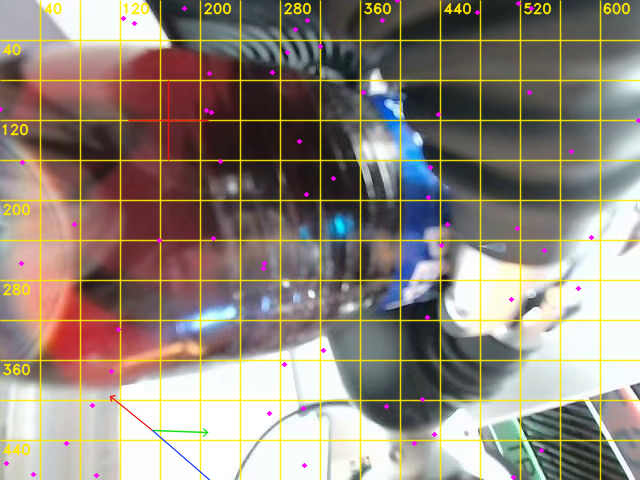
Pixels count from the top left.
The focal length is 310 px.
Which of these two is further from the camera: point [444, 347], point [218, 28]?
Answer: point [444, 347]
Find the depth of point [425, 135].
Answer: 6.1 cm
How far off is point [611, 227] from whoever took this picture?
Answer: 8.6 cm
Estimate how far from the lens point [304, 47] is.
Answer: 7.9 cm
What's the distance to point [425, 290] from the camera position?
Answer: 8.8 cm
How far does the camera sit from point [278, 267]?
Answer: 6.0 cm
